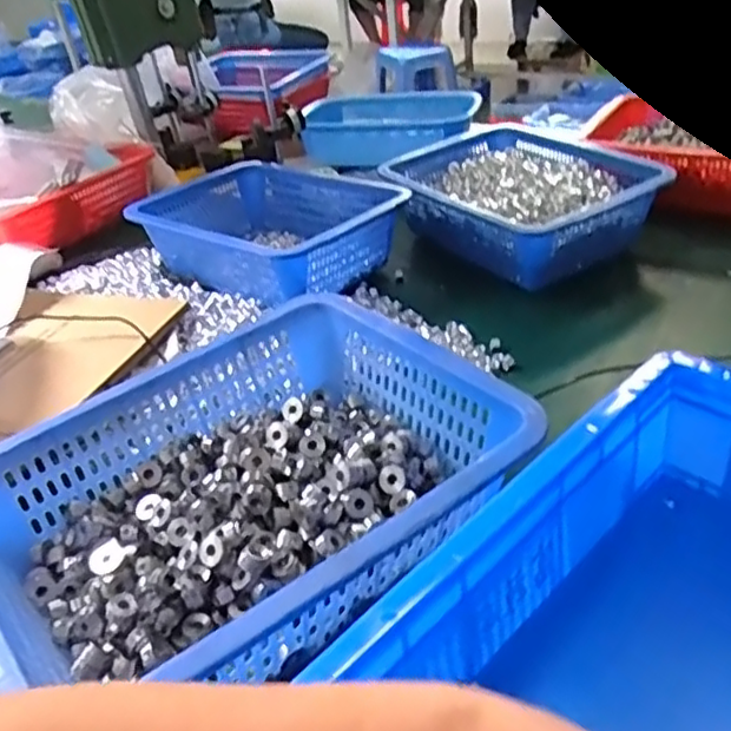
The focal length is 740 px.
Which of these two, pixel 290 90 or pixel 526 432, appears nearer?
pixel 526 432

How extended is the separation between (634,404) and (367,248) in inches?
16.49

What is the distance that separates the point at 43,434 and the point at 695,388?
471 millimetres

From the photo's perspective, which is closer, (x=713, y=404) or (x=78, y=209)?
(x=713, y=404)

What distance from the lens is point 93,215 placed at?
1080 millimetres

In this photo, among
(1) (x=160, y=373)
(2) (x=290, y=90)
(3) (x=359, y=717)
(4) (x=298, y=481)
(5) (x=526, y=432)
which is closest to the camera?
(3) (x=359, y=717)

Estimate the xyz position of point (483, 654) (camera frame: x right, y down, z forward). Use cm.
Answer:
(7.1, 17.3, 44.0)

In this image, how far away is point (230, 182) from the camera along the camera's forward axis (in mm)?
993

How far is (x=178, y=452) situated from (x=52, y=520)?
107 millimetres

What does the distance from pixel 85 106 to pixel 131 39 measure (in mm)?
125

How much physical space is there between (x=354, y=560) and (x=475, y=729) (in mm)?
161

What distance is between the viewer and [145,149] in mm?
1093

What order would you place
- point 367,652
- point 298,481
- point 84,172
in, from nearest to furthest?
point 367,652, point 298,481, point 84,172

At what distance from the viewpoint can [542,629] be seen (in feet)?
1.559

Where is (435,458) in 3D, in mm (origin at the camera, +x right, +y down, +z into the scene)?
(54, 71, 562)

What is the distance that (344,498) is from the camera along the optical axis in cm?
51.2

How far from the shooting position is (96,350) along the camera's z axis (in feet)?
2.398

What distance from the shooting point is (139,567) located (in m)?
0.490

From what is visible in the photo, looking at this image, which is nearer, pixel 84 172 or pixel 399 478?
pixel 399 478

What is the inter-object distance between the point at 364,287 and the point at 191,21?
21.60 inches

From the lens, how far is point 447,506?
0.432m

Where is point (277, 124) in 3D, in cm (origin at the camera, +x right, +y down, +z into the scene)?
(-12.3, -33.8, 103.0)

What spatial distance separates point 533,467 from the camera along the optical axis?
442mm
